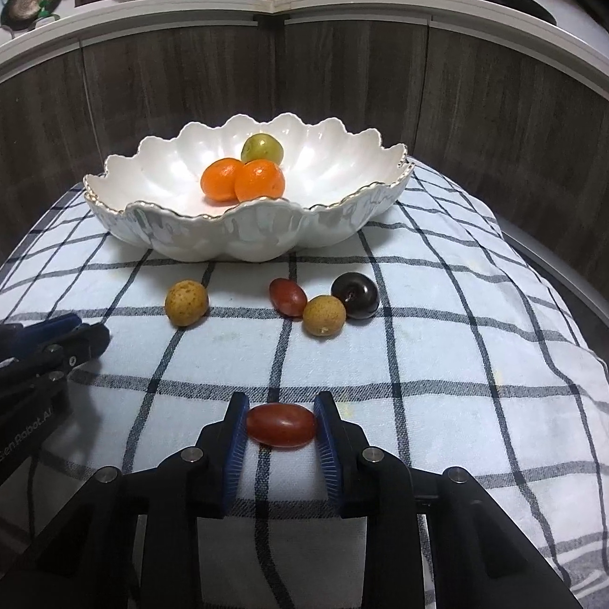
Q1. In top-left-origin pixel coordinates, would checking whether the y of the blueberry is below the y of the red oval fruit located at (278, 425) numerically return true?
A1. yes

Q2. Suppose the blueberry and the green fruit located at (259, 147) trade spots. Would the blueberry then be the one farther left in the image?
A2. yes

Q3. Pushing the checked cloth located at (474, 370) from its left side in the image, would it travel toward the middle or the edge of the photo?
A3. the edge

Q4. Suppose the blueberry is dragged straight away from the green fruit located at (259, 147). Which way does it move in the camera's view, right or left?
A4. right

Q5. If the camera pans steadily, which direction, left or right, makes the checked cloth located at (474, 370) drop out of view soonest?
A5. left

